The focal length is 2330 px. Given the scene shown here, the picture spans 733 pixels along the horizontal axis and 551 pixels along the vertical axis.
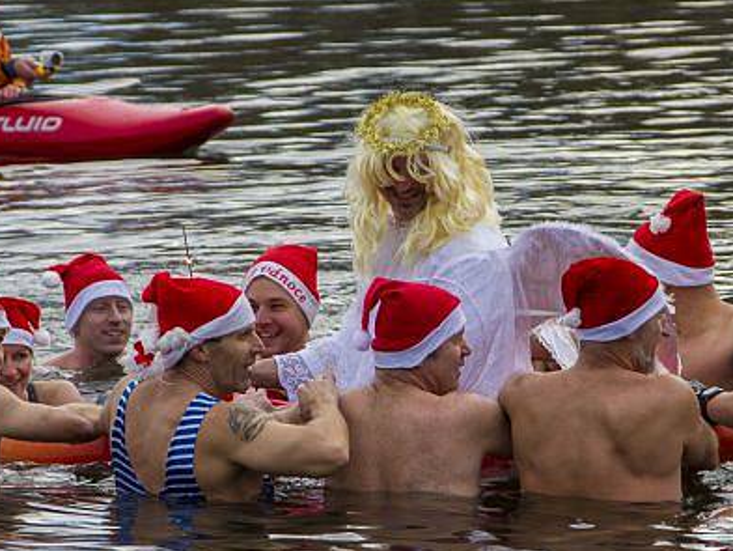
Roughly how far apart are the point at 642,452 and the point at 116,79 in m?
15.9

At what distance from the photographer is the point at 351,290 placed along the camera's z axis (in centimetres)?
1418

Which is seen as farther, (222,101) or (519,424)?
(222,101)

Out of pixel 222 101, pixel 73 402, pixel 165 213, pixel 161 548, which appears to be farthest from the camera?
pixel 222 101

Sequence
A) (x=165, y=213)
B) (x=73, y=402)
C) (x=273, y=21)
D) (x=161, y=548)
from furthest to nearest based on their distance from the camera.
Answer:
(x=273, y=21), (x=165, y=213), (x=73, y=402), (x=161, y=548)

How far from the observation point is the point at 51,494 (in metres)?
10.0

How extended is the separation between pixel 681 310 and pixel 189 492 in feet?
8.45

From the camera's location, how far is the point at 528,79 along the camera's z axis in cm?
2346

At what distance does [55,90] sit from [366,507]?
15.0 metres

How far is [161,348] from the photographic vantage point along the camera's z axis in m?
8.89

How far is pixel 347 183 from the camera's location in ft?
32.8

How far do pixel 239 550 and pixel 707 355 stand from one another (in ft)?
8.86

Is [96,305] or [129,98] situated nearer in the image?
[96,305]

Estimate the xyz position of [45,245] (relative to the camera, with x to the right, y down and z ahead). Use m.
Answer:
(-2.18, -0.20, 15.87)

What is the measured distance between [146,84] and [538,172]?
678 centimetres

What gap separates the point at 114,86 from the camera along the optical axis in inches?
933

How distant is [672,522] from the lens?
9055 millimetres

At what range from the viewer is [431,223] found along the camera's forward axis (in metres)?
9.63

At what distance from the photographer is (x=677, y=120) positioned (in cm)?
2051

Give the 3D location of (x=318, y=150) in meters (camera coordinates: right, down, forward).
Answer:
(-0.41, -1.05, 19.60)

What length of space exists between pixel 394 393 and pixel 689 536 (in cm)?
128

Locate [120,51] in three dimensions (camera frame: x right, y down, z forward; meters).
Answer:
(-2.81, -2.55, 26.63)

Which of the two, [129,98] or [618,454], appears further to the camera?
[129,98]
